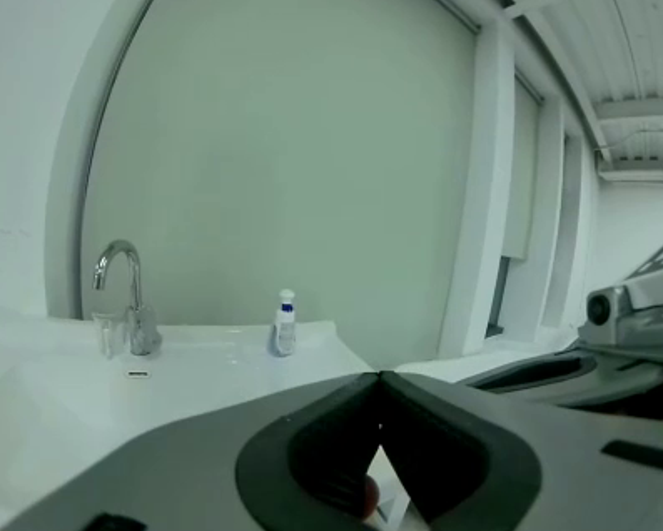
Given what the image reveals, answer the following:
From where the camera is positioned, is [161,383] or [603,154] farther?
[603,154]

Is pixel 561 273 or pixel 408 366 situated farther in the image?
pixel 561 273

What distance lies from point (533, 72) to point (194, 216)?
229.2cm

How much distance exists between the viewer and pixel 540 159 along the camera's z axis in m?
1.469

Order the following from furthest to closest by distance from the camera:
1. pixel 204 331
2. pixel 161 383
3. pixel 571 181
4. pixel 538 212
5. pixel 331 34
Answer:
pixel 571 181, pixel 538 212, pixel 331 34, pixel 204 331, pixel 161 383

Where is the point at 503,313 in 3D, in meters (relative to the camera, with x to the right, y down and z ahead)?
(1.370, 0.401, 1.722)

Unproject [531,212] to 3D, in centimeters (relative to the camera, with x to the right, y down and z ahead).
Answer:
(152.0, -40.5, 153.2)

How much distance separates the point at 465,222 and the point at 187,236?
1184 mm

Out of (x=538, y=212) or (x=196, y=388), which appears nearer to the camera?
(x=196, y=388)

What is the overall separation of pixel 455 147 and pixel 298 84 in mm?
792

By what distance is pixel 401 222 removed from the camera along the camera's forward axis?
0.993 m

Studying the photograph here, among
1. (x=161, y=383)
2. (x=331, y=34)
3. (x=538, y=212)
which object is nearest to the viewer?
(x=161, y=383)

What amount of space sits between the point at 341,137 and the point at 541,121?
75.05 inches

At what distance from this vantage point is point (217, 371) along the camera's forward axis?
0.520m

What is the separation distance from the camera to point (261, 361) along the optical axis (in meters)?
0.584

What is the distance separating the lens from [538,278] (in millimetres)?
1497

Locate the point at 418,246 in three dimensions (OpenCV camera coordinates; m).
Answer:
(0.378, -0.084, 1.054)

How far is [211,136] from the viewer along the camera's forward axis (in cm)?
66.0

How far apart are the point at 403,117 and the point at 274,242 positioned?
71.7 centimetres

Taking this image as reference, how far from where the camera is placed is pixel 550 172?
1410mm

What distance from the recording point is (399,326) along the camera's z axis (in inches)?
42.72

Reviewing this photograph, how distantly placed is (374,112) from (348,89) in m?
0.134

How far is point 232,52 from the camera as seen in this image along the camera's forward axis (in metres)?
0.623
